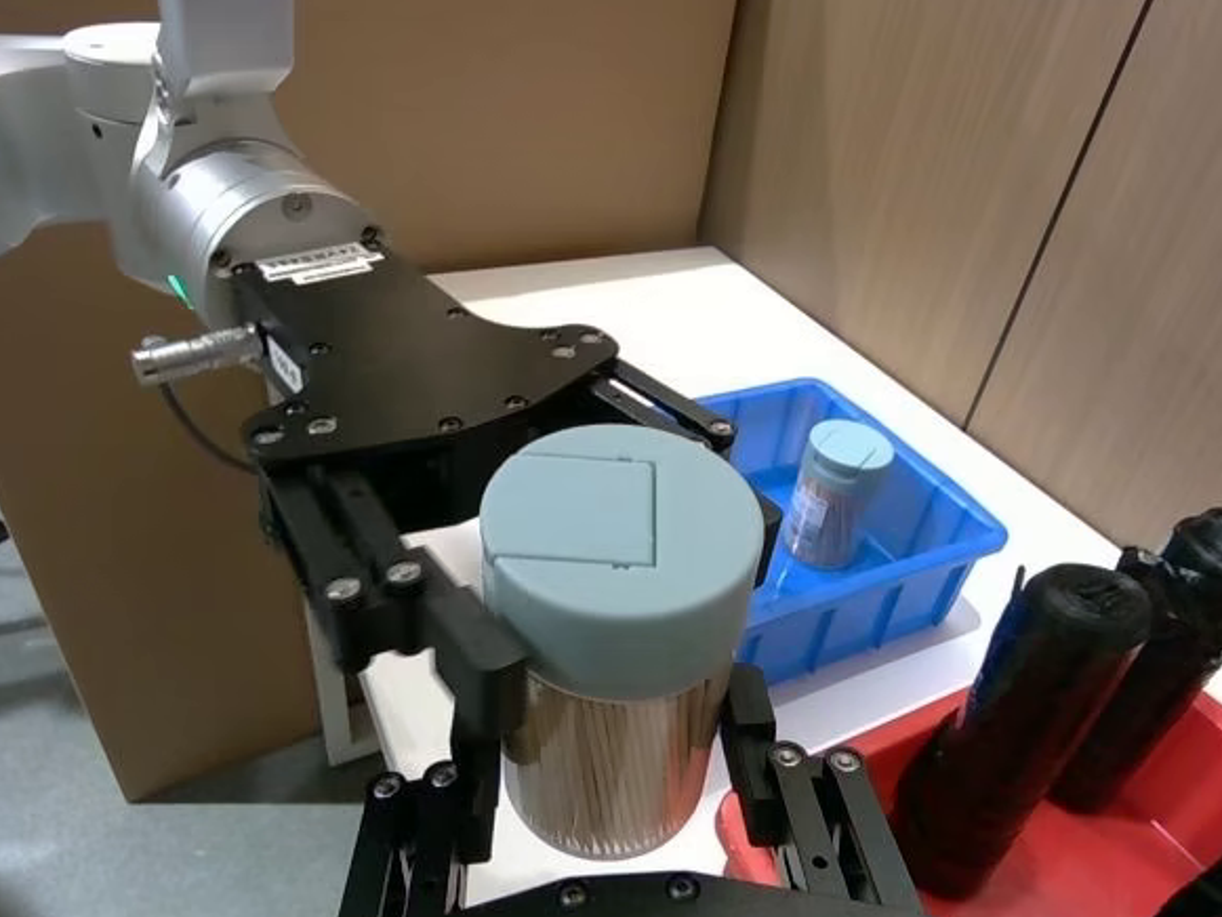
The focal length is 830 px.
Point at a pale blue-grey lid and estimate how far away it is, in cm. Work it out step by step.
Location: (621, 533)
Edge pixels: (484, 562), (756, 562)
Apparent span = 756 - 484 = 272 px
True span: about 4.2 cm
Depth = focal length * true span / apparent span = 830 * 4.2 / 272 = 12.8 cm
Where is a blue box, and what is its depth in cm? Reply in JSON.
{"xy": [924, 528], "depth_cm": 49.6}
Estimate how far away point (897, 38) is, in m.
0.64
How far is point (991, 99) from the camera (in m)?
0.58
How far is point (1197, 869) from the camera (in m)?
0.37
